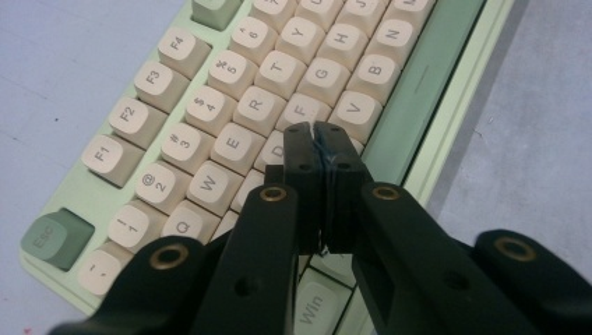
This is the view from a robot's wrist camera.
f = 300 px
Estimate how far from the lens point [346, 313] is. 10.5 centimetres
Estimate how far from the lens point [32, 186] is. 17.2 centimetres
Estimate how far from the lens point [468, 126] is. 13.8 centimetres
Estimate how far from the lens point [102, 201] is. 12.7 centimetres
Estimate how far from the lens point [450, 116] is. 12.0 centimetres
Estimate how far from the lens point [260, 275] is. 5.4 centimetres
